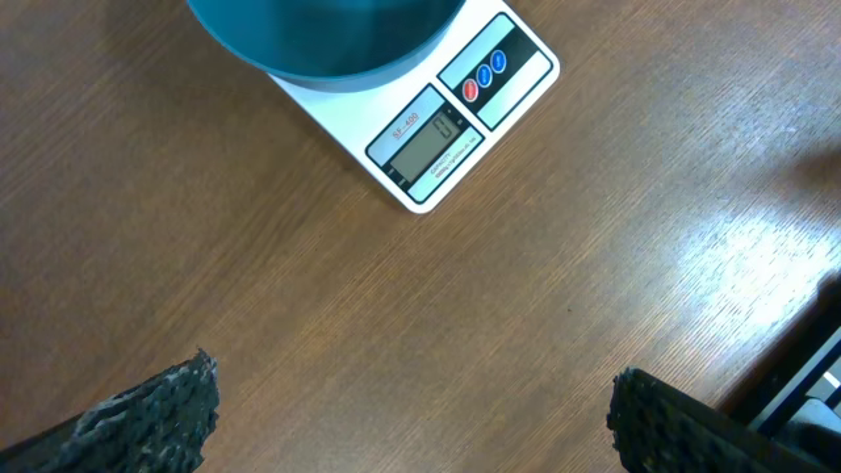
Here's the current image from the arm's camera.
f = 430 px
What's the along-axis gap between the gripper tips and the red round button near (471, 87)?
Roughly 0.246 m ahead of the tips.
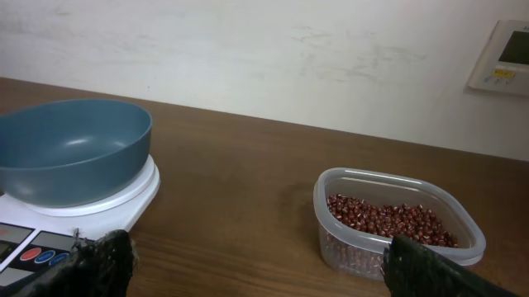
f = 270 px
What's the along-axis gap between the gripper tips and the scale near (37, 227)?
Roughly 0.138 m ahead of the tips.
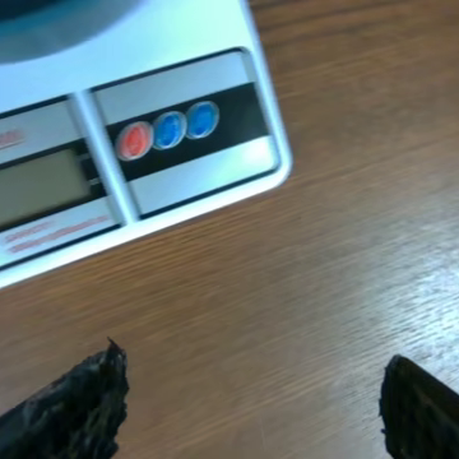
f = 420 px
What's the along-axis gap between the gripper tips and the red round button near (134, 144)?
Roughly 0.098 m ahead of the tips.
